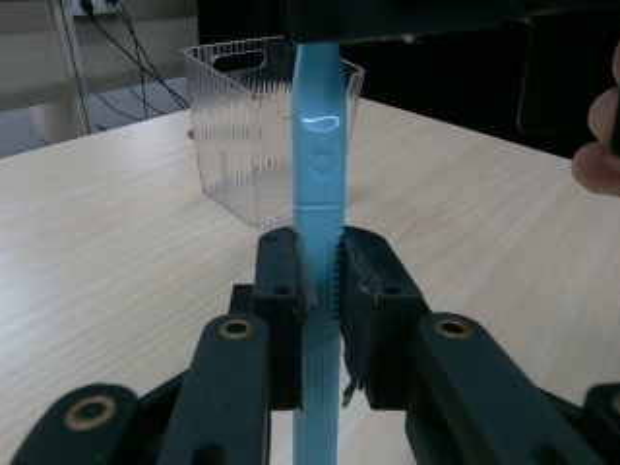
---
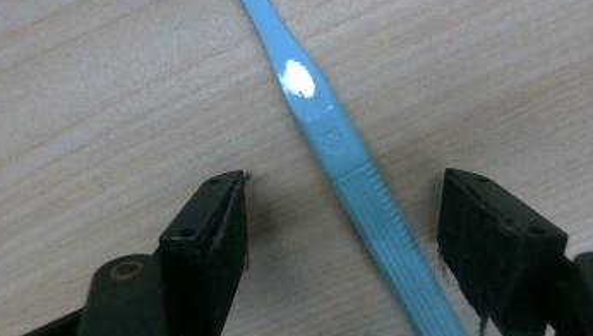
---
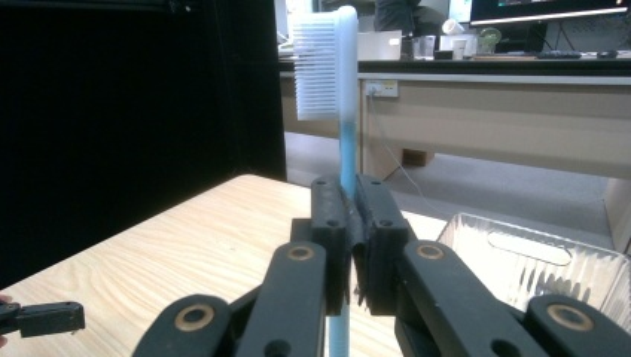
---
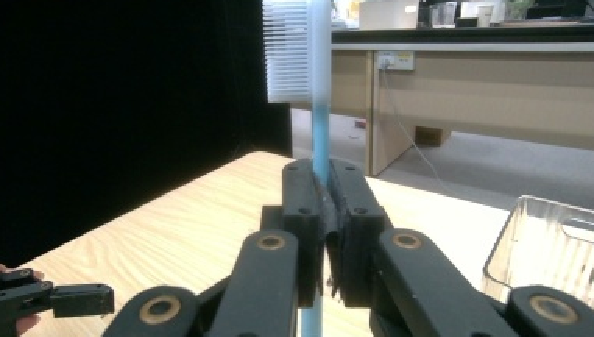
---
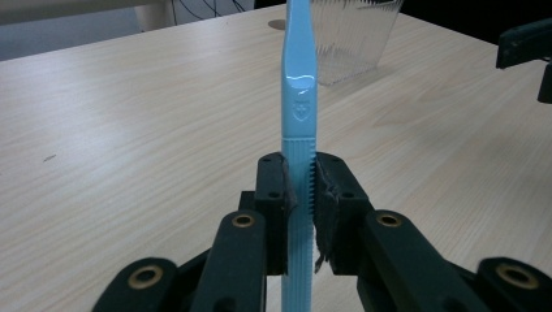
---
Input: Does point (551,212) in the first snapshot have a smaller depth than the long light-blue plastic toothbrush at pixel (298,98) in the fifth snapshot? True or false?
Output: false
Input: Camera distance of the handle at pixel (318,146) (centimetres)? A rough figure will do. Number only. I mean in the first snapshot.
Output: 8
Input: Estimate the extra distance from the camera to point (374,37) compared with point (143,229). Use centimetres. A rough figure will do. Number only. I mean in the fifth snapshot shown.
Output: 14
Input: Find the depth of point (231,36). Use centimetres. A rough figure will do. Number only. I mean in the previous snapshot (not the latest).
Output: 139
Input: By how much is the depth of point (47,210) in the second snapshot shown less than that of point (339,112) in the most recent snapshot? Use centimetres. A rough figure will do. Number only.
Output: 18
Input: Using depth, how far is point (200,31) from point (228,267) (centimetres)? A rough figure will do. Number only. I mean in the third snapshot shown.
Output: 128
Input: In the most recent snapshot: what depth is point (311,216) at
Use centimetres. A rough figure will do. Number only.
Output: 9
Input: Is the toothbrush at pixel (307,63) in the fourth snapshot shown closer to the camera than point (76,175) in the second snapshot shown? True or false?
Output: true
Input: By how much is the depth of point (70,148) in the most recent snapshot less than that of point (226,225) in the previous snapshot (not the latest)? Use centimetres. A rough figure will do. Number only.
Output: 21
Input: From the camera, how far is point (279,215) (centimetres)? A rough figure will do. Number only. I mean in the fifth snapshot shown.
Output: 7
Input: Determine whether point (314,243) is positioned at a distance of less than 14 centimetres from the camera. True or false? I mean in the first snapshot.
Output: true
